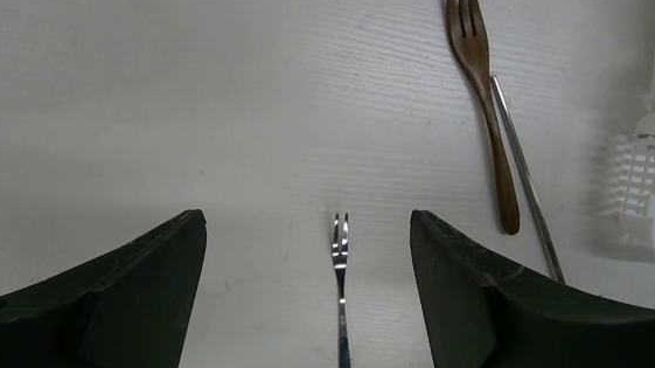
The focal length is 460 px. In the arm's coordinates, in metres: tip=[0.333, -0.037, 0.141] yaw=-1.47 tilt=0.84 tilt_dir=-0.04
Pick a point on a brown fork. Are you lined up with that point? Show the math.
Brown fork: pixel (465, 26)
Where the gripper would land if lowered vertically: (280, 184)
Gap right in the picture ≈ 0.115 m
Gap up in the picture ≈ 0.097 m
Picture right, in the arm's axes = (cos(yaw), sin(yaw)) = (cos(-1.47), sin(-1.47)) = (0.101, -0.995)
Picture up, in the arm's axes = (-sin(yaw), cos(yaw)) = (0.995, 0.101)
Move = gap right × picture right + gap up × picture up = 0.115 × (0.101, -0.995) + 0.097 × (0.995, 0.101) = (0.108, -0.105) m
New position = tip + move = (0.333, -0.037) + (0.108, -0.105) = (0.441, -0.142) m
Distance to move = √(0.108² + (-0.105)²) = 0.151 m
Lined up (within 0.02 m)? 0.151 ≥ 0.02, so no
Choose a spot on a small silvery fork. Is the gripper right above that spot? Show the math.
Small silvery fork: pixel (340, 245)
Where the gripper would land if lowered vertically: (280, 184)
Gap right in the picture ≈ 0.037 m
Gap up in the picture ≈ -0.040 m
Picture right, in the arm's axes = (cos(yaw), sin(yaw)) = (cos(-1.47), sin(-1.47)) = (0.101, -0.995)
Picture up, in the arm's axes = (-sin(yaw), cos(yaw)) = (0.995, 0.101)
Move = gap right × picture right + gap up × picture up = 0.037 × (0.101, -0.995) + (-0.040) × (0.995, 0.101) = (-0.036, -0.041) m
New position = tip + move = (0.333, -0.037) + (-0.036, -0.041) = (0.297, -0.078) m
Distance to move = √((-0.036)² + (-0.041)²) = 0.055 m
Lined up (within 0.02 m)? 0.055 ≥ 0.02, so no
